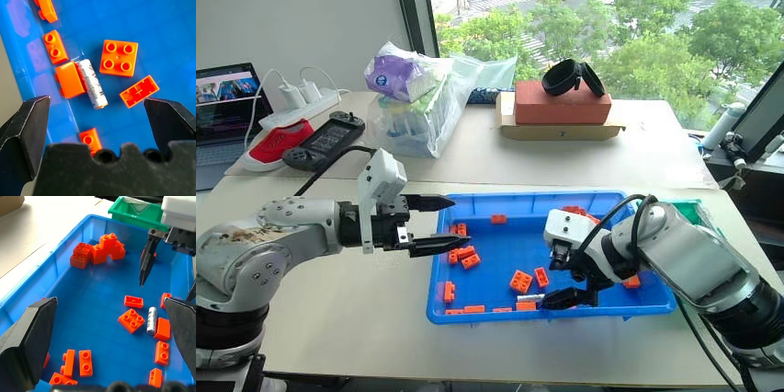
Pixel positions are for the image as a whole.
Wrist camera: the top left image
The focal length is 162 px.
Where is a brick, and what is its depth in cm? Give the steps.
Location: (70, 79)
Opposite edges: (63, 64), (76, 96)
Apparent size = √((76 − 63)² + (96 − 64)²) = 35 px
Physical size ≈ 3.2 cm
Distance = focal length × physical size ÷ apparent size = 162 × 3.2 ÷ 35 = 14.8 cm
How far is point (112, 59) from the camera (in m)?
0.149
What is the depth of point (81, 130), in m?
0.157
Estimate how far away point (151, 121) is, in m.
0.097
